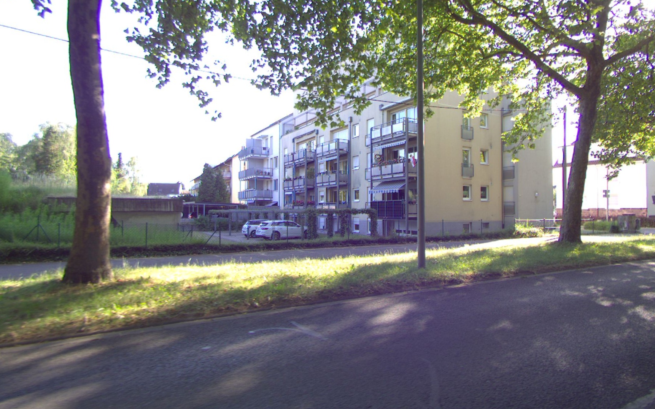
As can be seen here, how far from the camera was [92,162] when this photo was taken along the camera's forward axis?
5769mm

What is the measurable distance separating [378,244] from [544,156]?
2265cm

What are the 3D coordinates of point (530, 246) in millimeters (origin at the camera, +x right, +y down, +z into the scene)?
(6734, 1347, 12654)

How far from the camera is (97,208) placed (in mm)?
5926

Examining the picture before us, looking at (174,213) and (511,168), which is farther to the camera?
(511,168)

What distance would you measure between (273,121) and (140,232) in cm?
3582

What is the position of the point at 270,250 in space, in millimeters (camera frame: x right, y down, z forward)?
(-2159, 1648, 14051)

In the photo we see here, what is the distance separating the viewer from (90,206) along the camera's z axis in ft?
19.3

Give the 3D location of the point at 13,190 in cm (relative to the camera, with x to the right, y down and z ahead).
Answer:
(-1354, -57, 1578)

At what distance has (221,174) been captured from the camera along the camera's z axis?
61.8 meters

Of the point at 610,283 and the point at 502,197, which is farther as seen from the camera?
the point at 502,197

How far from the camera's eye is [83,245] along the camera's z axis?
590cm

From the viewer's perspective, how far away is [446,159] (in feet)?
89.9

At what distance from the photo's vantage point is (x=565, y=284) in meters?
7.30

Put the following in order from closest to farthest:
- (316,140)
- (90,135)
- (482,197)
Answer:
(90,135) → (482,197) → (316,140)

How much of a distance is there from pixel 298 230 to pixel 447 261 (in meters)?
21.5

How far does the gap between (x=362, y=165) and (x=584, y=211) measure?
31.5 metres

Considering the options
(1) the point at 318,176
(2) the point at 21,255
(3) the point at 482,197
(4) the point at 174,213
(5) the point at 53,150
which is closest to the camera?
(2) the point at 21,255

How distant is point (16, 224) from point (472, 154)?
90.3 feet

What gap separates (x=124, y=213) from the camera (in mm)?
16561

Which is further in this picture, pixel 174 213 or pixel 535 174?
pixel 535 174

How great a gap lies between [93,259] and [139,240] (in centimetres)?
705

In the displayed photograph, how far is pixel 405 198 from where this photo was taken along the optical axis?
2564 cm
